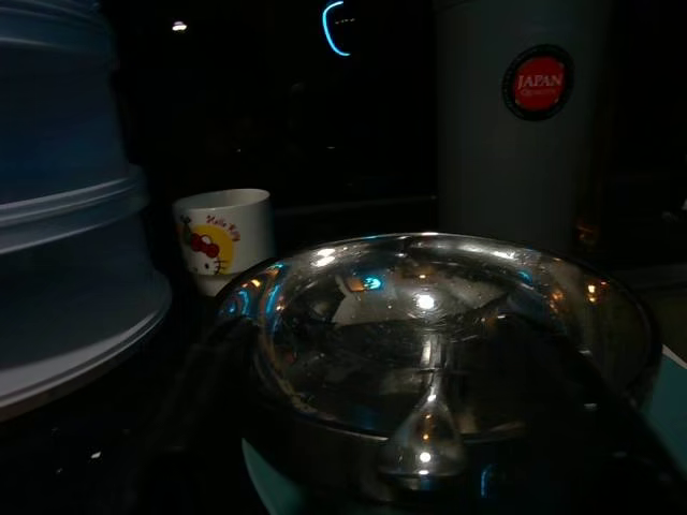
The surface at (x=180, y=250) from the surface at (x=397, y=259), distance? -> 243 mm
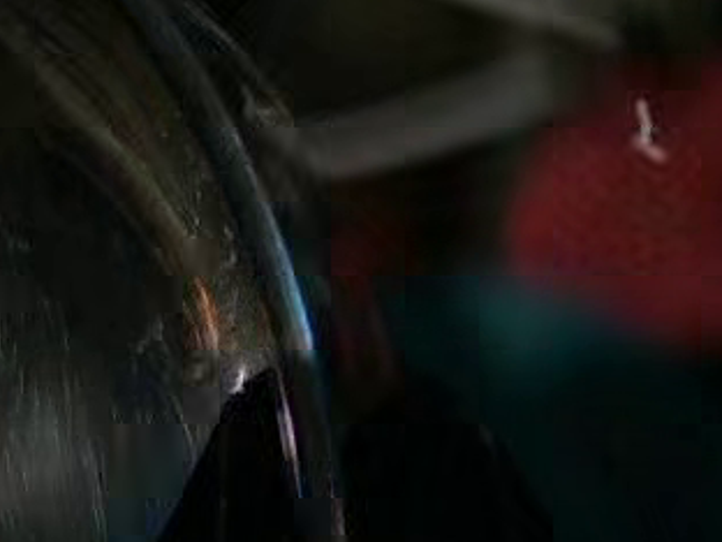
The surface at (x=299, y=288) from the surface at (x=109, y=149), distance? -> 47 mm
